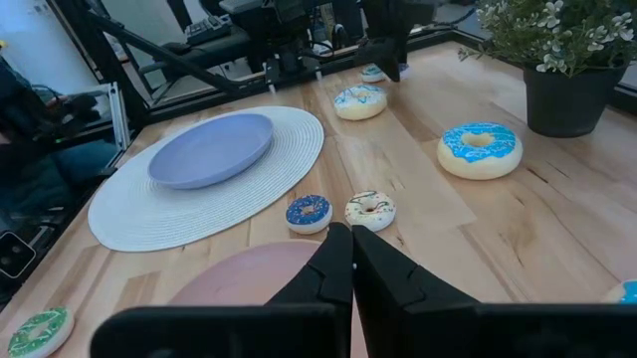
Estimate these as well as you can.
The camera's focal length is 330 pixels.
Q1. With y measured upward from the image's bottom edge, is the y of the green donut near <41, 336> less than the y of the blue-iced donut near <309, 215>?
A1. Yes

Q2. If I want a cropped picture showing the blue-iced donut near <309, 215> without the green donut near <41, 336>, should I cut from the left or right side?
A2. Left

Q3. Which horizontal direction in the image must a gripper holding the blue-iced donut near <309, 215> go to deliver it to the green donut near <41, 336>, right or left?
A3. Left

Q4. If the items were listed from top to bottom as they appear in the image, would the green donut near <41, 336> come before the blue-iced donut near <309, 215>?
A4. No

